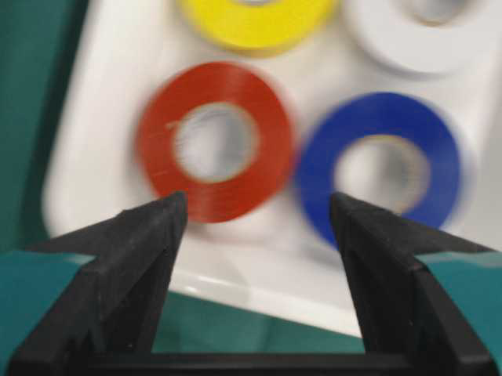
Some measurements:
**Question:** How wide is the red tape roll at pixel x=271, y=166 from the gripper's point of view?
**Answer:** 7.2 cm

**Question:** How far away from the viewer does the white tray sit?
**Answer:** 23.6 cm

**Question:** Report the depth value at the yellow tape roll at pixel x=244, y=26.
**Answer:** 22.9 cm

